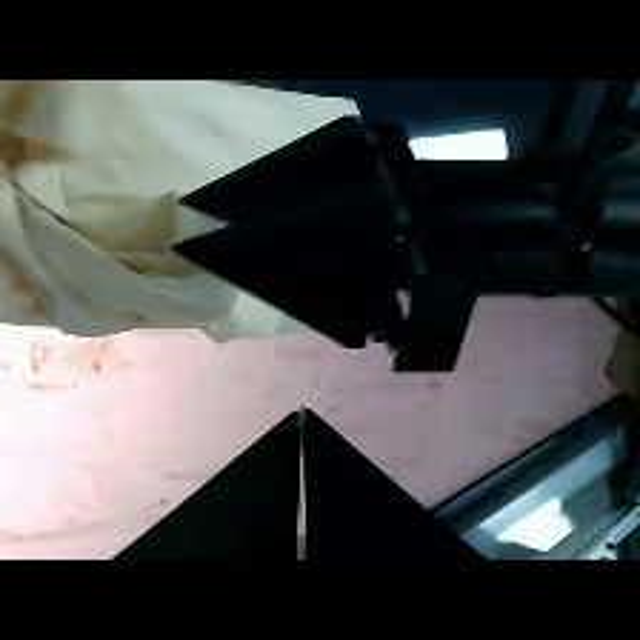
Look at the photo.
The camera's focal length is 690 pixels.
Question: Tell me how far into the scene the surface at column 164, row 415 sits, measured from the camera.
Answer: Approximately 44.8 centimeters.

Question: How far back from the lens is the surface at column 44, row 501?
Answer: The surface at column 44, row 501 sits about 40.0 centimeters away.

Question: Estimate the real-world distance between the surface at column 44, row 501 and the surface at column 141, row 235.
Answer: About 16.5 centimeters apart.

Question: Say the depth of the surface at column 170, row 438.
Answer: Close to 45.0 centimeters.

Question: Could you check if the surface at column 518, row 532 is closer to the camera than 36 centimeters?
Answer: No

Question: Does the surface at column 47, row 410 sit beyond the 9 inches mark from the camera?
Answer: Yes

